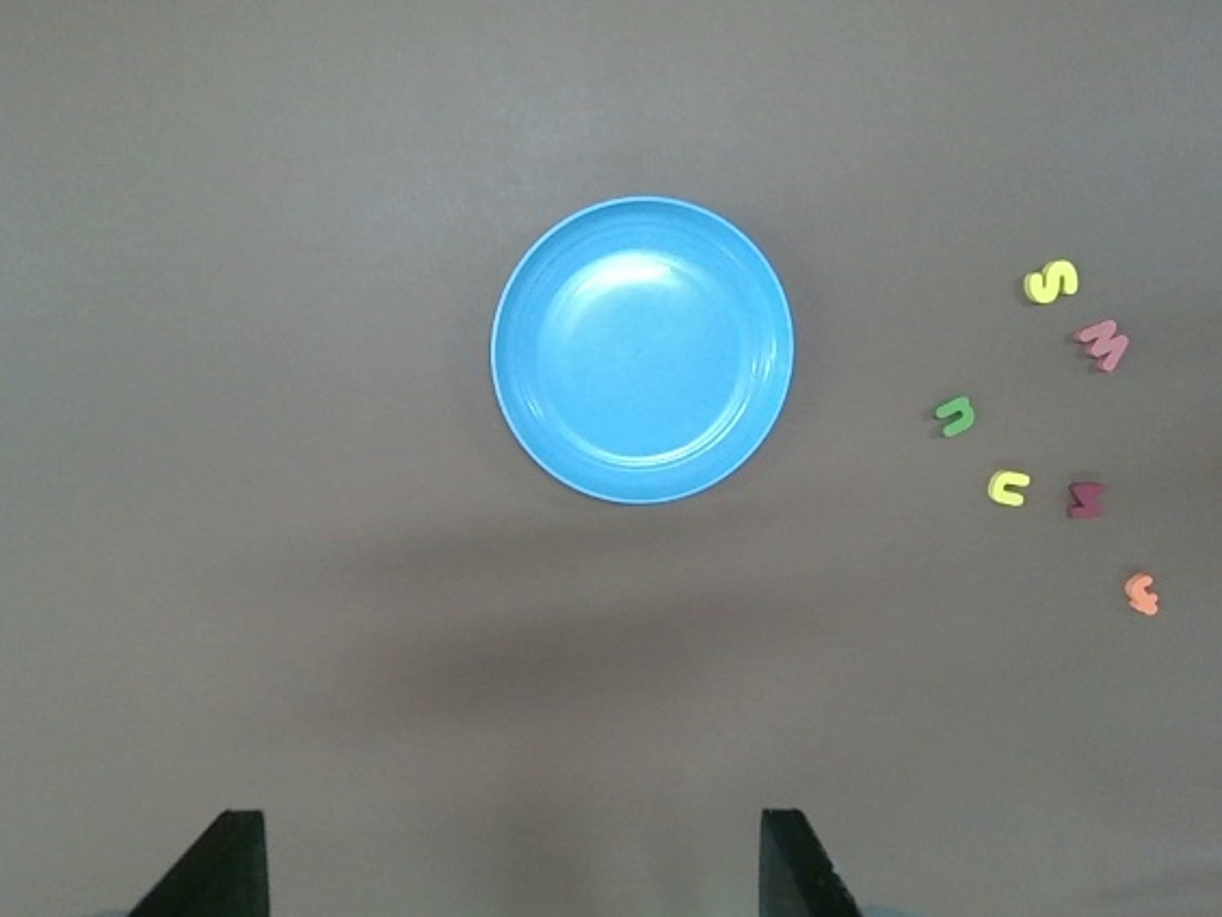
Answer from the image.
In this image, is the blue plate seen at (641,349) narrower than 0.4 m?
yes
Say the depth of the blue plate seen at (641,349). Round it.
roughly 56 cm
